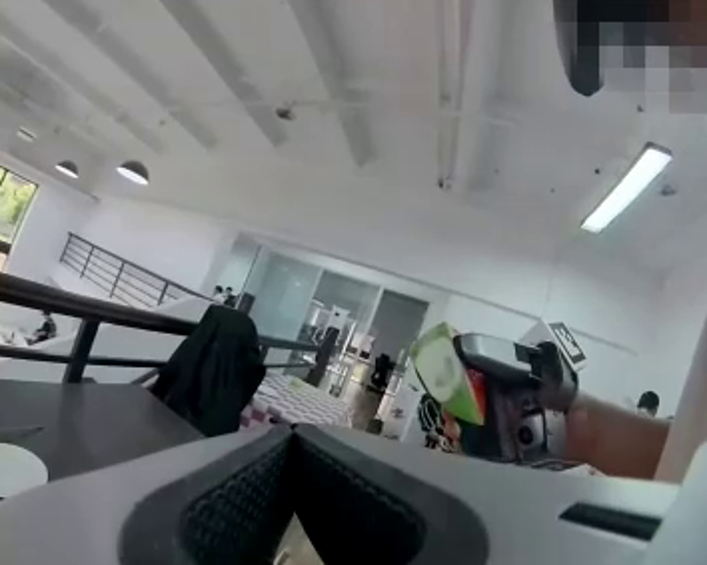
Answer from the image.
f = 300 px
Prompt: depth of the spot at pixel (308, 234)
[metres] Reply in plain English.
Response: The camera's distance to the spot at pixel (308, 234) comes out to 4.04 metres.

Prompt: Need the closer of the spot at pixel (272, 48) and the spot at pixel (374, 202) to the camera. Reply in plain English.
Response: Depth-wise, of the spot at pixel (272, 48) and the spot at pixel (374, 202), the nearer is the spot at pixel (272, 48).

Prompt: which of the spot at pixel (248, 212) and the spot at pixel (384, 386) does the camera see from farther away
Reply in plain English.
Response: Given the spot at pixel (248, 212) and the spot at pixel (384, 386), the farther one from the lens is the spot at pixel (384, 386).

